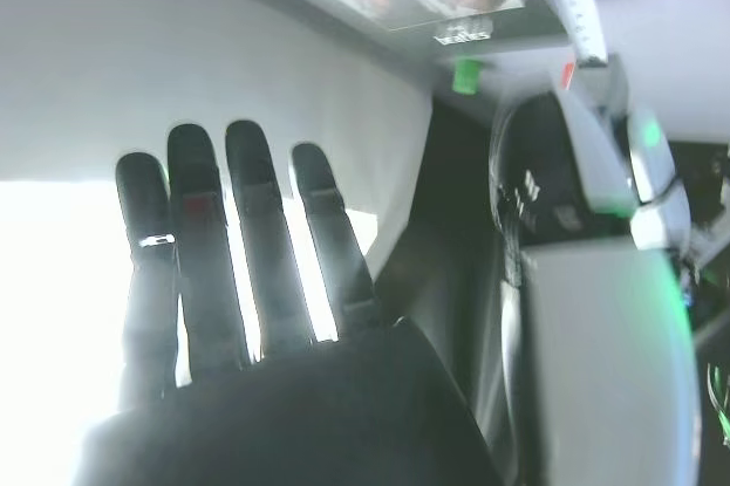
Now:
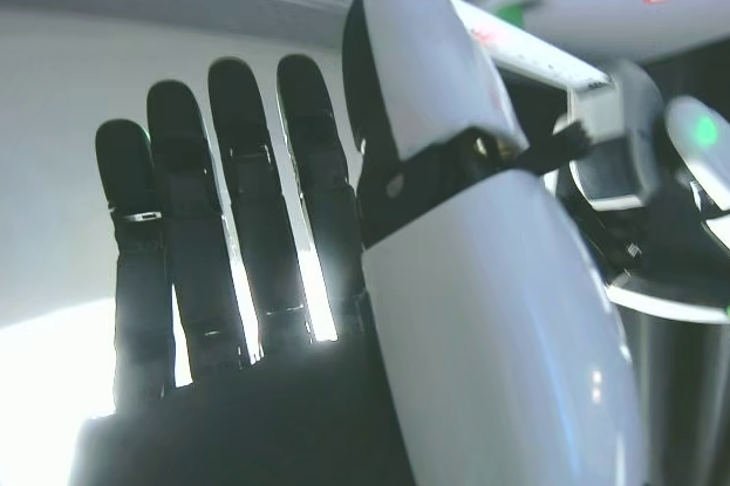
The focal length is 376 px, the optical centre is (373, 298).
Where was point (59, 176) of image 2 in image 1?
[103, 67]
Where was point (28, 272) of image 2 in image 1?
[55, 139]
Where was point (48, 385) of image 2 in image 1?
[44, 238]
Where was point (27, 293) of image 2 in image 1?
[49, 156]
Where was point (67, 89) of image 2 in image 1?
out of view
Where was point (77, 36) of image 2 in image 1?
out of view
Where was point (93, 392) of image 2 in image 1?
[79, 255]
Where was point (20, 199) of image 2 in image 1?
[65, 76]
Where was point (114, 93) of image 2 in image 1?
[167, 13]
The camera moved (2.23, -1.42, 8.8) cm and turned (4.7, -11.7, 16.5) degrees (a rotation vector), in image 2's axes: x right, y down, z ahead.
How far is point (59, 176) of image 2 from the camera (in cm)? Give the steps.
In image 1: (103, 67)
Lens distortion: too large to triangulate
Estimated depth ≈ 23.7 cm
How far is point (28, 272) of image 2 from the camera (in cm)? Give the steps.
In image 1: (55, 139)
Lens distortion: too large to triangulate
Estimated depth ≈ 23.0 cm
